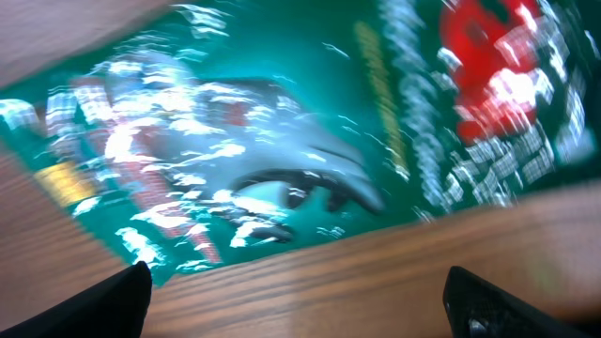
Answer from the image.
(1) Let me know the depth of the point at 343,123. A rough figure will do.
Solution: Approx. 0.13 m
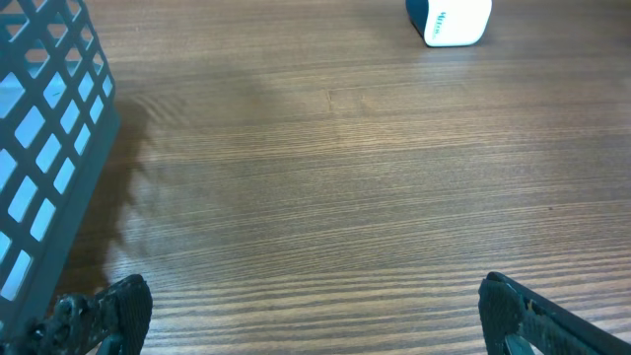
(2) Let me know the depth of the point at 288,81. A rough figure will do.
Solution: Approx. 0.39 m
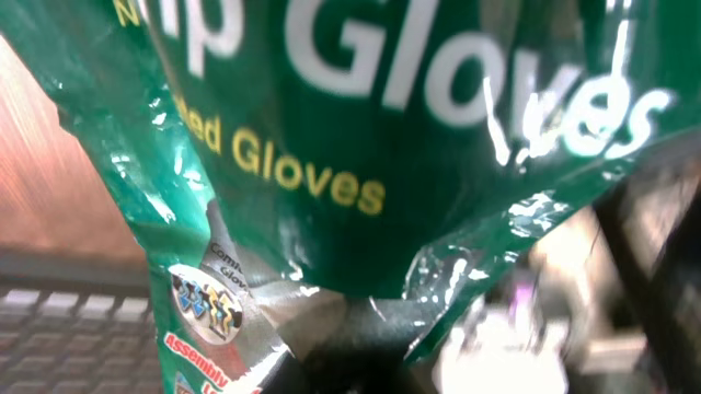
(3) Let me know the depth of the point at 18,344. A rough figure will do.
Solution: Approx. 0.36 m
